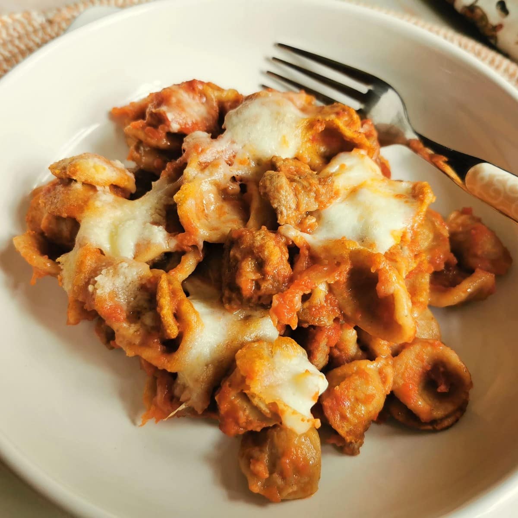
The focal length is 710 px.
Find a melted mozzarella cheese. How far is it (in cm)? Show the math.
Location: (362, 205)
Edges: (280, 230), (412, 195)
Size in pixels = sqrt((412 - 280)**2 + (230 - 195)**2) = 137 px
Physical size ~ 4.1 cm
Distance from the camera = focal length * physical size / size in pixels = 710 * 4.1 / 137 = 21.2 cm
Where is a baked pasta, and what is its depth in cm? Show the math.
Location: (264, 272)
Edges: (54, 163), (471, 381)
Size in pixels = sqrt((471 - 54)**2 + (381 - 163)**2) = 471 px
Physical size ~ 14.2 cm
Distance from the camera = focal length * physical size / size in pixels = 710 * 14.2 / 471 = 21.4 cm
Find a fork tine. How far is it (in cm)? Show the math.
Location: (333, 64)
Edges: (276, 43), (377, 81)
Size in pixels = sqrt((377 - 276)**2 + (81 - 43)**2) = 108 px
Physical size ~ 4.2 cm
Distance from the camera = focal length * physical size / size in pixels = 710 * 4.2 / 108 = 27.6 cm
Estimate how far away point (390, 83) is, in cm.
27.3
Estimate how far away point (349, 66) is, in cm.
27.5
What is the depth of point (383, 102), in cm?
26.7
